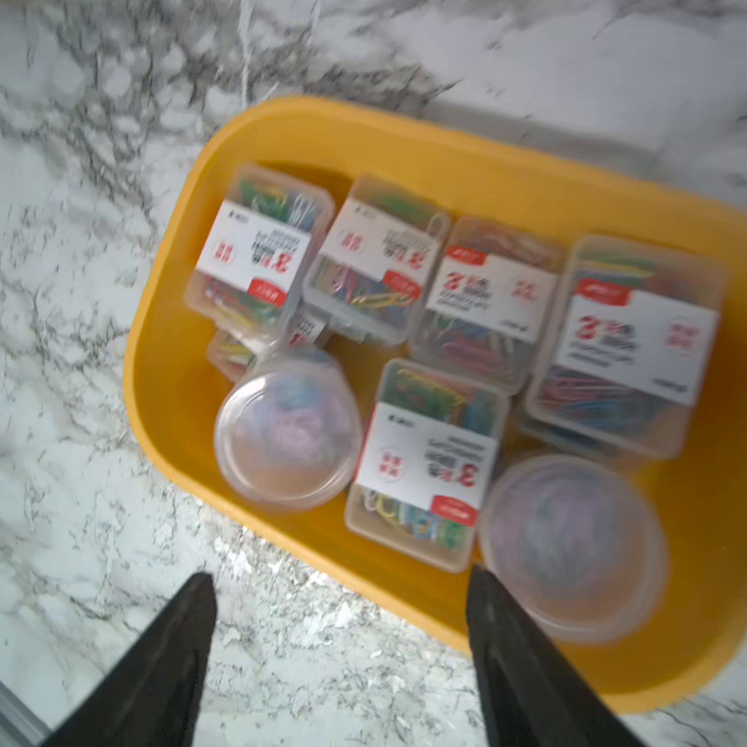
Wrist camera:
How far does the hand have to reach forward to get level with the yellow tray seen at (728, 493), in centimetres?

About 5.8 cm

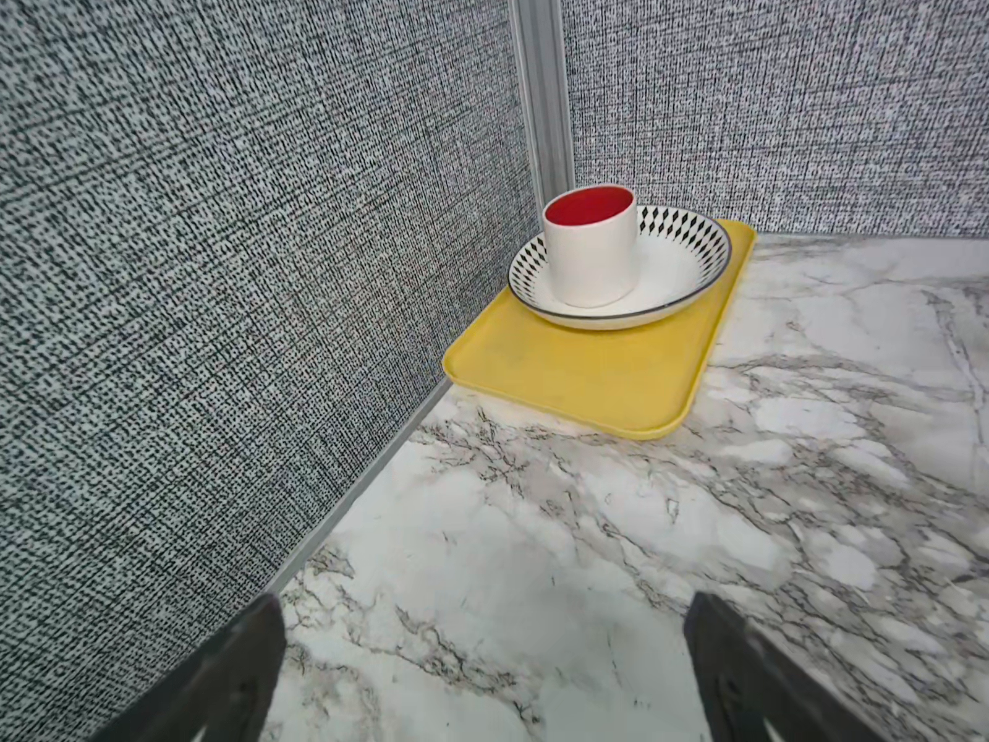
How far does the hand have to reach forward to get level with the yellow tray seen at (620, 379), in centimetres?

About 23.0 cm

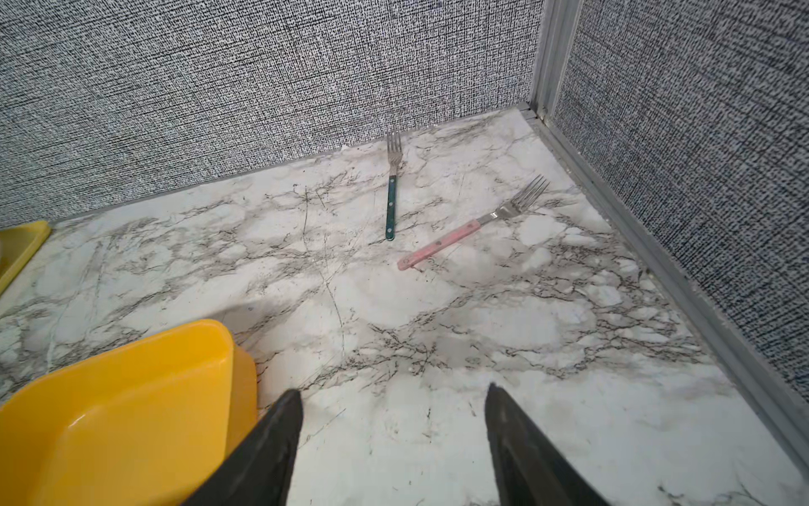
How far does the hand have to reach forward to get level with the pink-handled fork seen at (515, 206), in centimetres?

About 30.6 cm

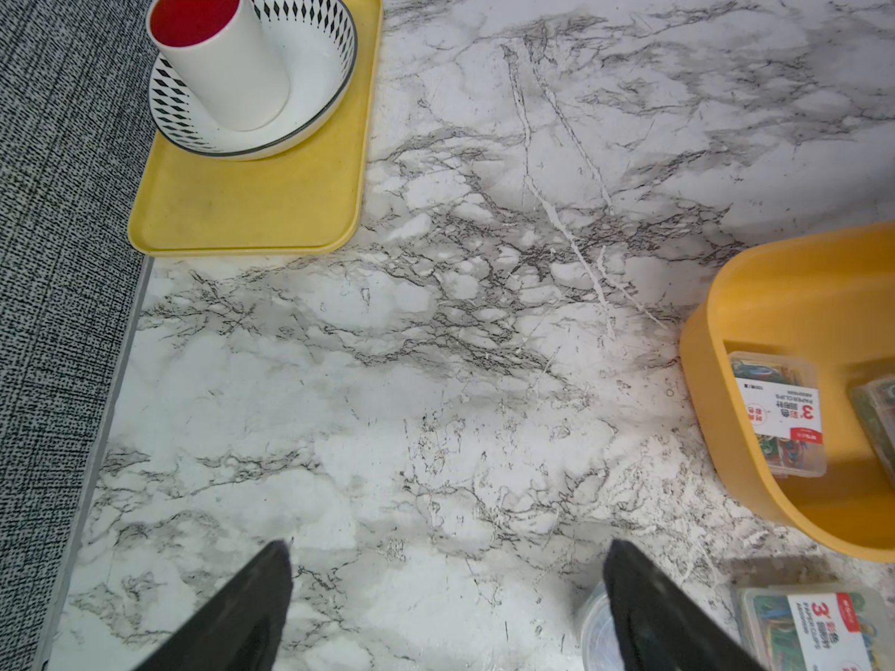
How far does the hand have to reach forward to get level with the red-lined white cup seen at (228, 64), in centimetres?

About 30.8 cm

